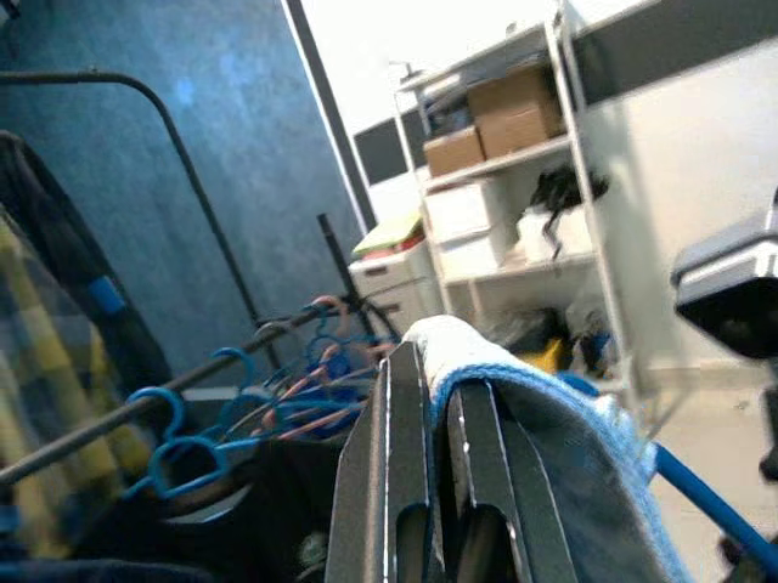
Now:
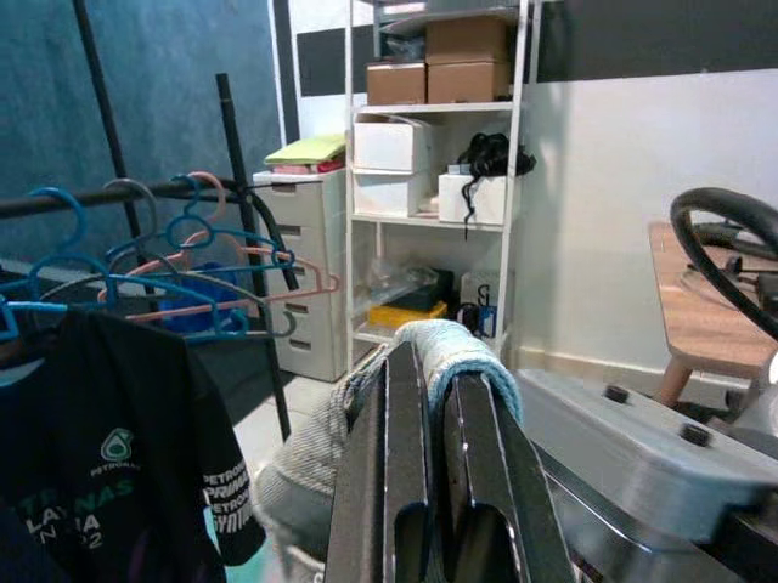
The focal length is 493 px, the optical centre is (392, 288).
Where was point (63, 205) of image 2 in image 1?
[234, 358]
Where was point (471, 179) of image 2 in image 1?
[549, 216]
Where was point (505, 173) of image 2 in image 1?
[580, 201]
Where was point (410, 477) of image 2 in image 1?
on the gripper
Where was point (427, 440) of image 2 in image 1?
on the gripper
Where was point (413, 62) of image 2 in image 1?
[464, 128]
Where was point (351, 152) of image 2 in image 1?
[429, 224]
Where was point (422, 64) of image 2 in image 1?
[473, 128]
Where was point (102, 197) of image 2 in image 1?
[259, 342]
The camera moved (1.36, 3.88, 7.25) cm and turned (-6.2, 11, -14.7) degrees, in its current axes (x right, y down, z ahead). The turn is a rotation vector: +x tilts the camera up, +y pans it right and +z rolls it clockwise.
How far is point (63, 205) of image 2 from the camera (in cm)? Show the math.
Match in image 1: (234, 358)
Lens distortion: small
Corrected for the turn = (234, 358) rotated by (6.2, -11, 14.7) degrees = (116, 250)
Disparity in x = 116 - 63 = 53 px
Pixels from centre = 116 - 392 = -276 px
Depth = (focal length * move right - pixels from centre * move ahead) / disparity = (493 * 1.36 - (-276) * 7.25) / 53 = (670.48 - (-2001)) / 53 = 2671.48 / 53 = 50.4 cm
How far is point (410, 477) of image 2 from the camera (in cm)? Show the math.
Match in image 1: it moves with the camera, so can't triangulate
Estimated depth ≈ 6.8 cm
